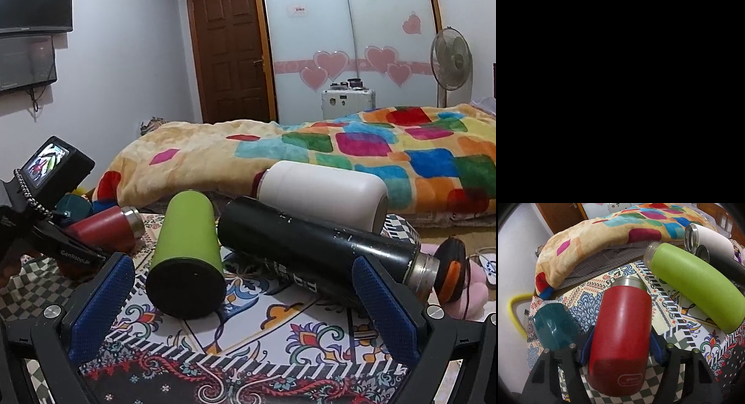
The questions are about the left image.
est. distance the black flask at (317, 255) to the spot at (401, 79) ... 216.3 centimeters.
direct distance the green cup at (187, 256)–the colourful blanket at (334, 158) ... 53.8 centimeters.
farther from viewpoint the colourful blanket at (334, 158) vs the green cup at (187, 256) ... The colourful blanket.
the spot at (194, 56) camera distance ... 256.5 centimeters.
